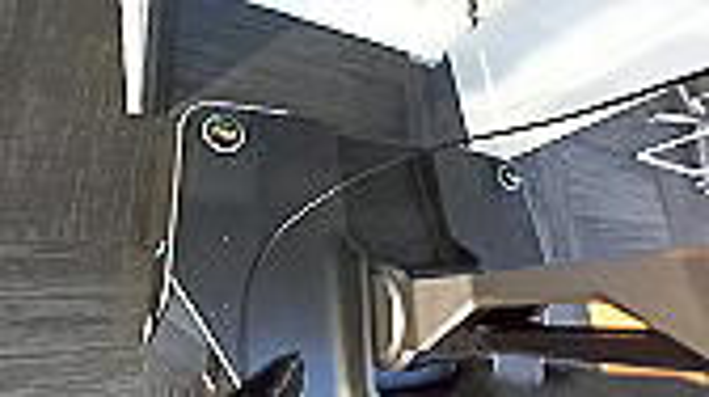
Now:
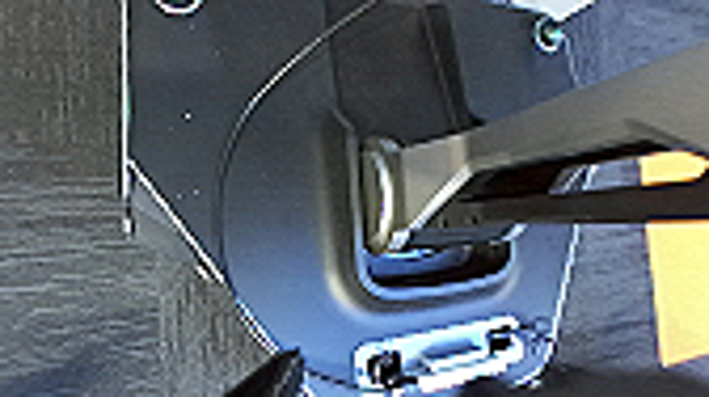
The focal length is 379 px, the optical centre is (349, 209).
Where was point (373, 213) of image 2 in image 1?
[382, 331]
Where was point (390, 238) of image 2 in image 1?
[398, 357]
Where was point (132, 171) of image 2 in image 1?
[173, 287]
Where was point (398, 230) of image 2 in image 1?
[407, 350]
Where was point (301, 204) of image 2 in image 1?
[317, 321]
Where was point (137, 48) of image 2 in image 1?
[188, 178]
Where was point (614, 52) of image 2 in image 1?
[554, 183]
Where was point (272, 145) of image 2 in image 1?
[294, 266]
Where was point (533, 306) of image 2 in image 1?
out of view
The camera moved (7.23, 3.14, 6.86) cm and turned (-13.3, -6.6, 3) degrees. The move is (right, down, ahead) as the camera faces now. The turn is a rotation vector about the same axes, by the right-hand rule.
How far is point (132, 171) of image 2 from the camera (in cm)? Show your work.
In image 1: (173, 287)
Lens distortion: small
Without the rotation = (173, 287) rotated by (13.3, 6.6, -3) degrees = (229, 204)
Disparity in x = 229 − 132 = 97 px
Pixels from centre = 229 − 349 = -120 px
Depth = (focal length × move right − pixels from centre × move ahead) ÷ disparity = (379 × 7.23 − (-120) × 6.86) ÷ 97 = (2740.17 − (-823.2)) ÷ 97 = 3563.37 ÷ 97 = 36.7 cm
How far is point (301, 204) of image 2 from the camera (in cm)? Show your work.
In image 1: (317, 321)
Lens distortion: small
Without the rotation = (317, 321) rotated by (13.3, 6.6, -3) degrees = (365, 230)
Disparity in x = 365 − 301 = 64 px
Pixels from centre = 365 − 349 = 16 px
Depth = (focal length × move right − pixels from centre × move ahead) ÷ disparity = (379 × 7.23 − 16 × 6.86) ÷ 64 = (2740.17 − 109.76) ÷ 64 = 2630.41 ÷ 64 = 41.1 cm
